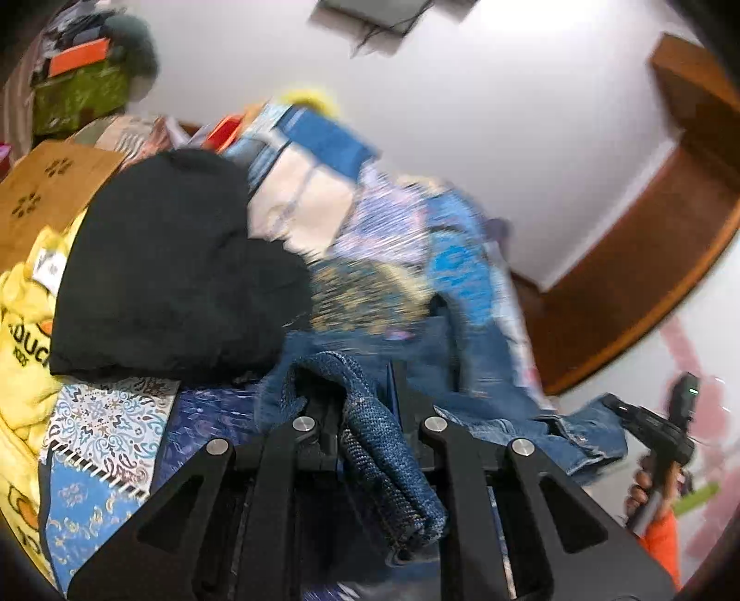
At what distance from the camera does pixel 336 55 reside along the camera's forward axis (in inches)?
34.19

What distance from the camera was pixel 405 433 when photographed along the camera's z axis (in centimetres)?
7.6

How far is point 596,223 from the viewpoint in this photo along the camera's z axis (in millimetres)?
1571

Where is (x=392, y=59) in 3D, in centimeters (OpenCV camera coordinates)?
(9.2, -101.8, 89.6)

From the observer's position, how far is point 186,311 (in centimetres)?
18.4

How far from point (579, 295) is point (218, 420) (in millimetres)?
2217

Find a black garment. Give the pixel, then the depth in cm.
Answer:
[170, 267], 18.7 cm

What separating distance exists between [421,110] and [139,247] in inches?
51.23

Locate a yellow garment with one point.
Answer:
(23,314)

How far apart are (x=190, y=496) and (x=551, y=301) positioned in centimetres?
237.4

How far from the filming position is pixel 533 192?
1.422 meters

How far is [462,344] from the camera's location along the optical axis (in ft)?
0.936

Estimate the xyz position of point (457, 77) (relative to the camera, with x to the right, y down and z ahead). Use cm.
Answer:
(38.9, -99.2, 95.3)

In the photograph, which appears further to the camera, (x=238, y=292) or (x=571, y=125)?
(x=571, y=125)

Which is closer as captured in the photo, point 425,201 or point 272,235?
point 272,235

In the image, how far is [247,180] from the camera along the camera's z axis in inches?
11.46

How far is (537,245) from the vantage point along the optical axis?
5.719ft

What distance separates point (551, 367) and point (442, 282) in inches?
62.48

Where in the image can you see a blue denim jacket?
(485, 365)

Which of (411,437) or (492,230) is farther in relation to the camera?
(492,230)
